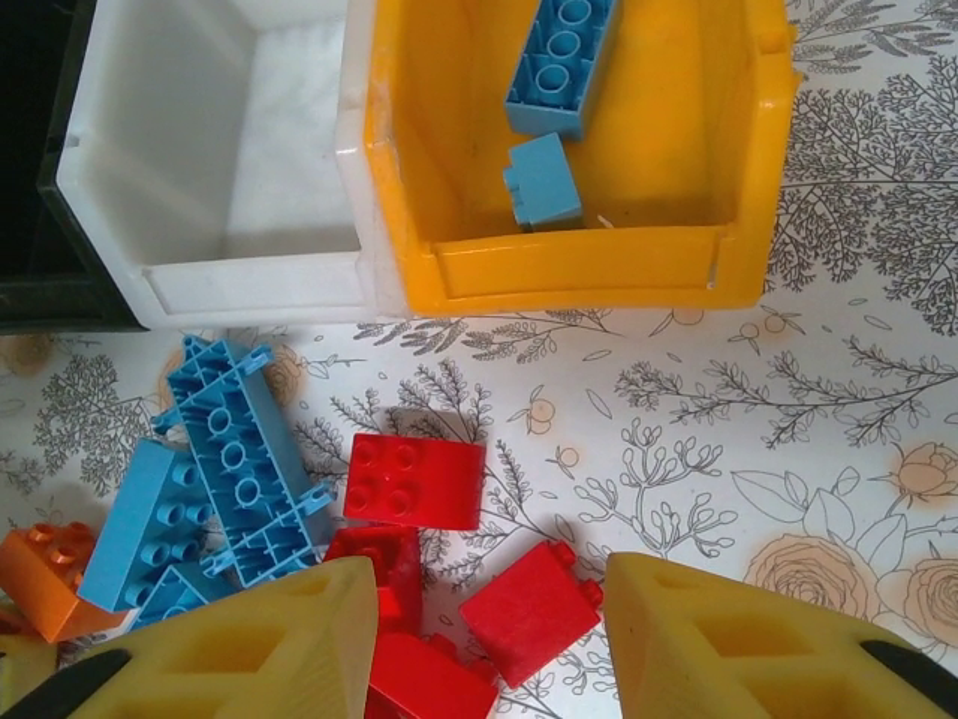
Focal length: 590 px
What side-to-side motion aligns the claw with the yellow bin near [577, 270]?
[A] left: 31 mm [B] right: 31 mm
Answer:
[B] right: 31 mm
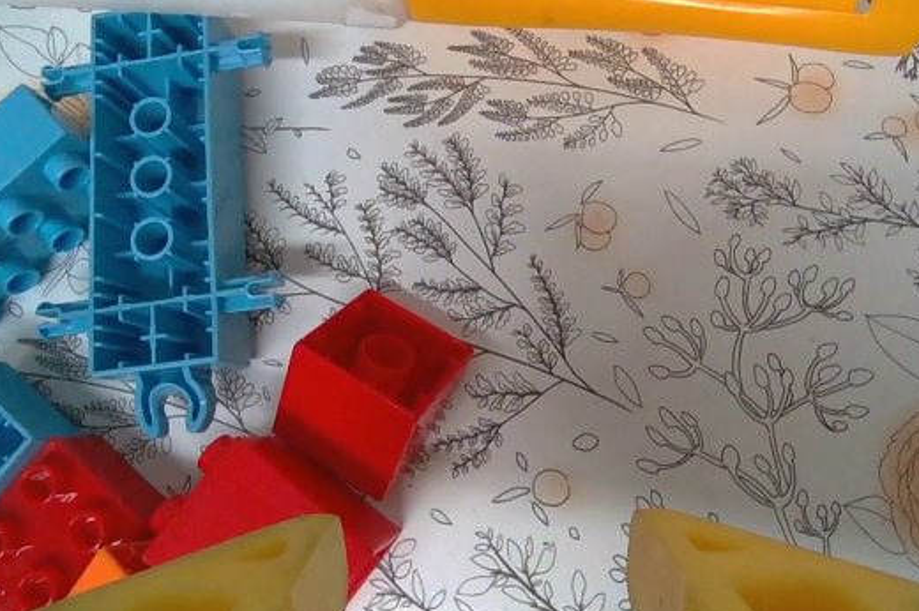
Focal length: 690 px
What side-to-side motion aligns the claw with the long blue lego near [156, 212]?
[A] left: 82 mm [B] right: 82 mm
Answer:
[A] left: 82 mm
